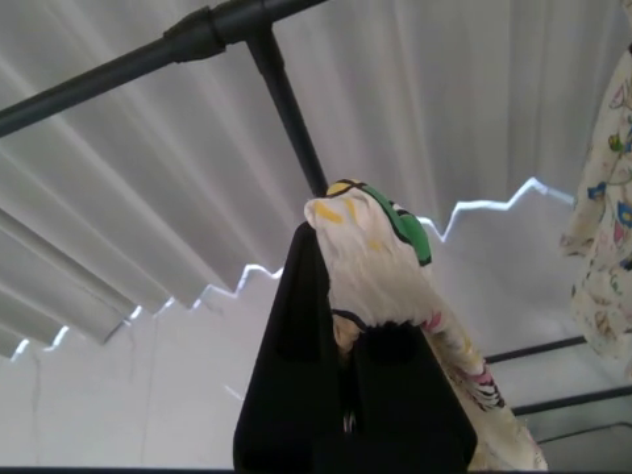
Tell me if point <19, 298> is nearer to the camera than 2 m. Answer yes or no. yes
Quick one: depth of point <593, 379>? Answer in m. 1.10
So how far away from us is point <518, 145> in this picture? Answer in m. 1.28
